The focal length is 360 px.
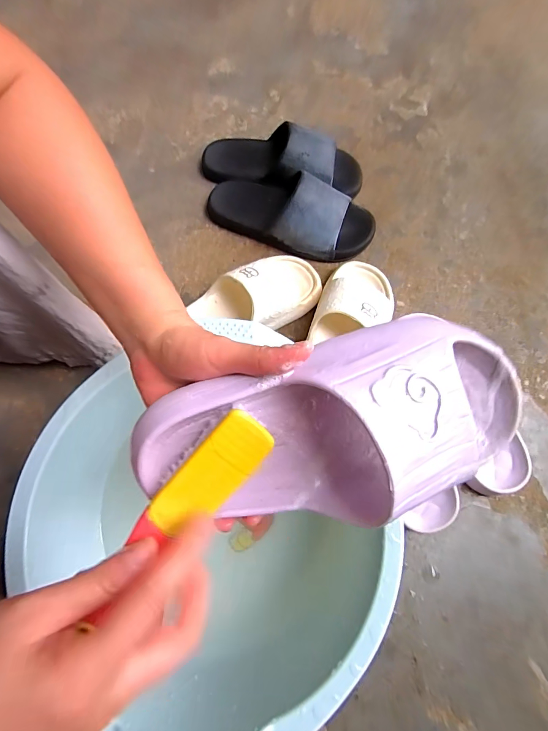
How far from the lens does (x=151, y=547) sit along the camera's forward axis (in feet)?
0.647

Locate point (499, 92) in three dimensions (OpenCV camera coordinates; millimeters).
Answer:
(411, -497, 662)

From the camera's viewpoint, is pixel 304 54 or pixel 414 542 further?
pixel 304 54

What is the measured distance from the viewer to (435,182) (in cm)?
62.0

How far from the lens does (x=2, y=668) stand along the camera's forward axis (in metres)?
0.152

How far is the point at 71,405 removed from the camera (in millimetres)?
364

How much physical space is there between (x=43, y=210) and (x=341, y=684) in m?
0.421

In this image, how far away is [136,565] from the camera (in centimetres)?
19.2

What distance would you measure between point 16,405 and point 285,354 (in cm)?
49.3

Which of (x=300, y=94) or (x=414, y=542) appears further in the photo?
(x=300, y=94)

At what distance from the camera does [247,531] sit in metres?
0.451

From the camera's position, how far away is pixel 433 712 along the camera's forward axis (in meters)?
0.406

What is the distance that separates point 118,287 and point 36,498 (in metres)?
0.239

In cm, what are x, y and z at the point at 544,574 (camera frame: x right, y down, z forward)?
(32.8, 25.3, 44.2)

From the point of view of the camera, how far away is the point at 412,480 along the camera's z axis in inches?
7.67

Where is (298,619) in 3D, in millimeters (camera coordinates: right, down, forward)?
(25, 258, 369)

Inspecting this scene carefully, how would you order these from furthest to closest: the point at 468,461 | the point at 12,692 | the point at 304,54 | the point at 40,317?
1. the point at 304,54
2. the point at 40,317
3. the point at 468,461
4. the point at 12,692

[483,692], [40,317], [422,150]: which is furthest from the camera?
[422,150]

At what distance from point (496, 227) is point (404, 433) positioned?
0.564 meters

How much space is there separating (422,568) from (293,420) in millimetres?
342

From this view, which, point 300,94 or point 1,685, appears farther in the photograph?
point 300,94

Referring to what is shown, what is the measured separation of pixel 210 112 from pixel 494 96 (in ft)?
1.709

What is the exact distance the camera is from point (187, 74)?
72.5cm
